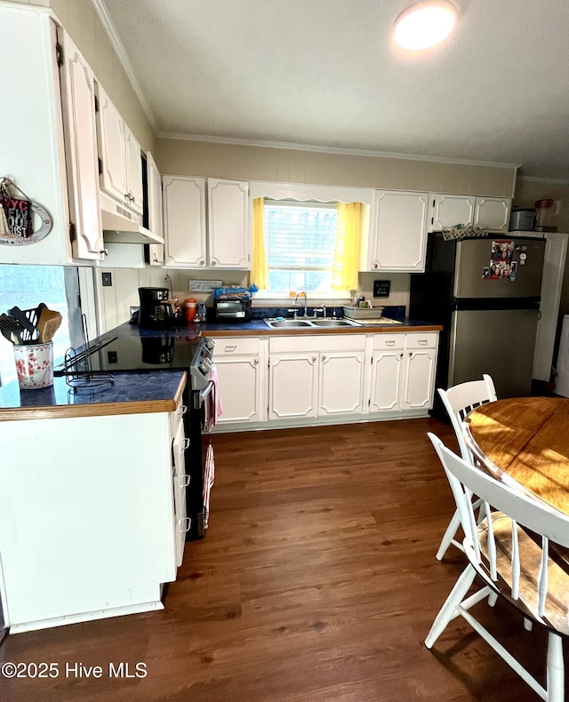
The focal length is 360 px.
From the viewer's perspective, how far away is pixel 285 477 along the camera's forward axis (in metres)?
2.41

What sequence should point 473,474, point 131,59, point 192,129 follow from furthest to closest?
point 192,129 > point 131,59 > point 473,474

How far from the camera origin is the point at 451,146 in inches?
124

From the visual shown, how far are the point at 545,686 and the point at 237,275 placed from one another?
3187 mm

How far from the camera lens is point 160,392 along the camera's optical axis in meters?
1.36

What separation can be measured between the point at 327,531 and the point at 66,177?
1.95 meters

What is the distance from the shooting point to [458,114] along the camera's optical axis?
99.6 inches

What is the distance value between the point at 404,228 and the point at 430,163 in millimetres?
711

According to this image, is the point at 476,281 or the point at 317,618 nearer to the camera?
the point at 317,618

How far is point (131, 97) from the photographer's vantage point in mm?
2184

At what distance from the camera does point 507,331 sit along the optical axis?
3318 millimetres

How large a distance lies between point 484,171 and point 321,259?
1843 millimetres

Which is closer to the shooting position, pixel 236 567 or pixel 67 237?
pixel 67 237

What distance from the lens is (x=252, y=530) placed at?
1895 millimetres

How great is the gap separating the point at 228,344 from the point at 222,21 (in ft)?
6.29

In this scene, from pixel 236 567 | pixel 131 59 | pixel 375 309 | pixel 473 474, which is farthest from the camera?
pixel 375 309

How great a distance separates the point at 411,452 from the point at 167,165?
121 inches

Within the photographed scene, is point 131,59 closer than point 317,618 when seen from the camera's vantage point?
No

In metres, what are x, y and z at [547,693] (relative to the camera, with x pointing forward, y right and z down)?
(0.99, 0.73, 0.95)

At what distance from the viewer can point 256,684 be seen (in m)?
1.18

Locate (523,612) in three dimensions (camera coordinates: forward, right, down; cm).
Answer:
(97, 64, 71)

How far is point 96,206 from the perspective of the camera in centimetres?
147

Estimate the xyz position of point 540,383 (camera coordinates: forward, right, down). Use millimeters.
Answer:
(4043, 2891, 366)
